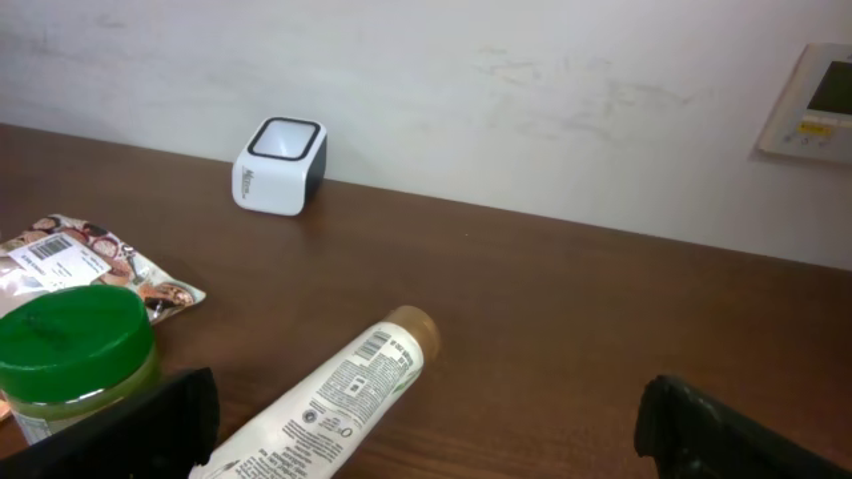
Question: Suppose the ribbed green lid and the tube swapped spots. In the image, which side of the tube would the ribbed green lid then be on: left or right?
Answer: Right

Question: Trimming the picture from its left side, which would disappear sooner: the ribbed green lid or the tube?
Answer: The ribbed green lid

